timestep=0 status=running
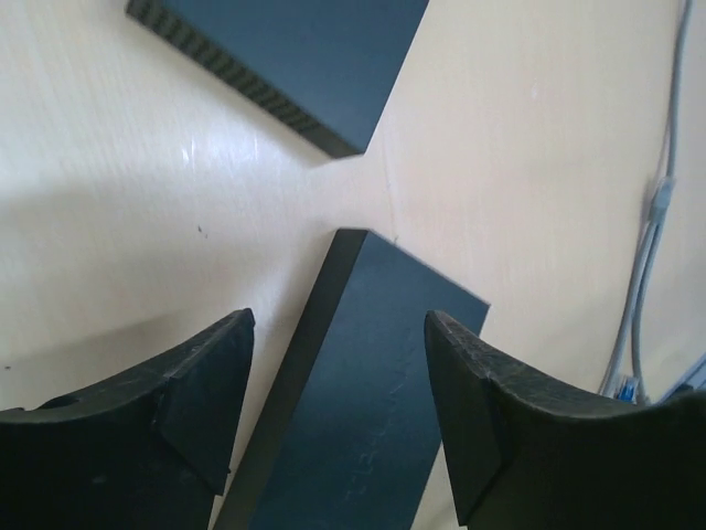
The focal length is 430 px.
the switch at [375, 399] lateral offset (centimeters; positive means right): 1.5
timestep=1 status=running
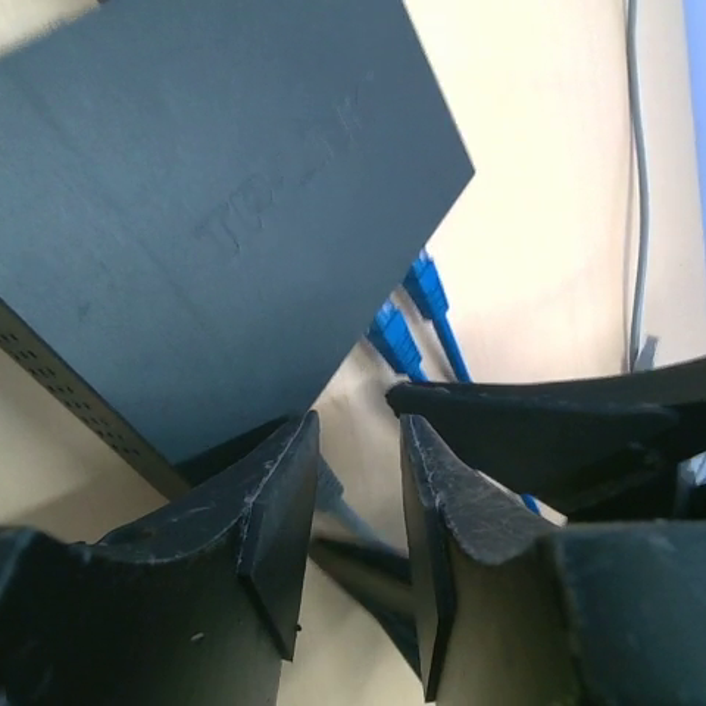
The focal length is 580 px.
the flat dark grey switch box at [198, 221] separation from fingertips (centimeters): 6.2
